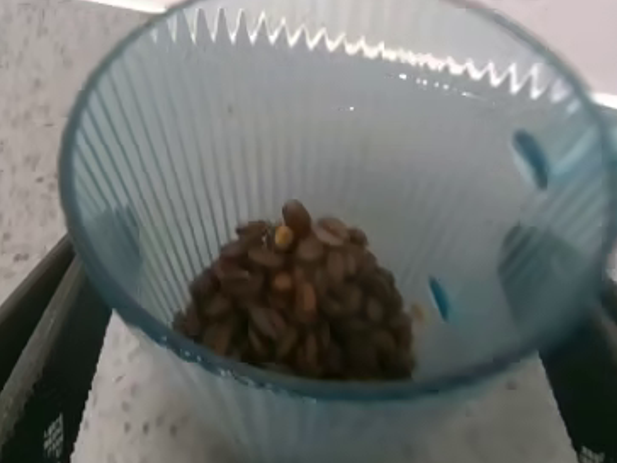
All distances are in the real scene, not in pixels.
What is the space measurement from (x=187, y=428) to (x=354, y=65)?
11.3 cm

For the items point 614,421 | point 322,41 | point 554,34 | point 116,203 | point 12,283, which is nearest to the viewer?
point 614,421

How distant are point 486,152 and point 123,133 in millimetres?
83

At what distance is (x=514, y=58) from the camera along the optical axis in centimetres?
12.4

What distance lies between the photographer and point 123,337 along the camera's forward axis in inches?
7.02

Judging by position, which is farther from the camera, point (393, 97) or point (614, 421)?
point (393, 97)

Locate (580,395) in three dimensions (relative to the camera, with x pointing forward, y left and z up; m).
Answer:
(0.099, -0.048, -0.029)

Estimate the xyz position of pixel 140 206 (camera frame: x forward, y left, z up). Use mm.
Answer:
(121, 38, 5)

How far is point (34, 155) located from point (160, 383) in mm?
116

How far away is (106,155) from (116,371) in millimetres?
89

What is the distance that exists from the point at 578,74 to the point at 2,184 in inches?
9.64

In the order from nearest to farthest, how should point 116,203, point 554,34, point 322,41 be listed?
point 116,203, point 322,41, point 554,34

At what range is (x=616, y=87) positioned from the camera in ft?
0.818

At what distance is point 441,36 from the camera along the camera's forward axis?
0.130 meters

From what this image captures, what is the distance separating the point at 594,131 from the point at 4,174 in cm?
20.6

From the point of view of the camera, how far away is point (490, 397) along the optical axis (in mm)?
175

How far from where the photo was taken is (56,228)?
0.663ft

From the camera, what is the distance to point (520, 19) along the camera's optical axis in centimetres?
23.8

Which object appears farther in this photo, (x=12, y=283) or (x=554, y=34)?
(x=554, y=34)

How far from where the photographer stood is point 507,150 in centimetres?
13.0

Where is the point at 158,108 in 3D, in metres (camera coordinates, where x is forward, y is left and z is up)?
(0.121, 0.033, 0.027)

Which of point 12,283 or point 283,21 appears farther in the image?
point 12,283

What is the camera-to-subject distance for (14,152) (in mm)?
223
